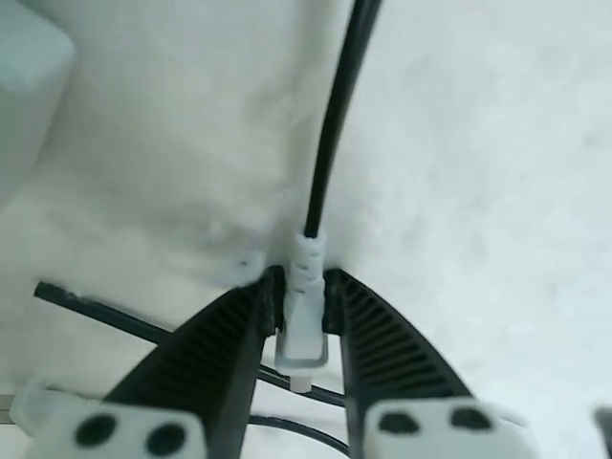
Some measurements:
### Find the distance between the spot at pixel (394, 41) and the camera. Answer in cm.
7.9

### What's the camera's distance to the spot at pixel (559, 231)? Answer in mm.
106

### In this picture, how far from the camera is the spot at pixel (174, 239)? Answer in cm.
11.8

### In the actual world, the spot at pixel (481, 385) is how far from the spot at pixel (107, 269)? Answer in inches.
5.2

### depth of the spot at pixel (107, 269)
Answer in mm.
128

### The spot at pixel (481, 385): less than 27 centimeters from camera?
yep

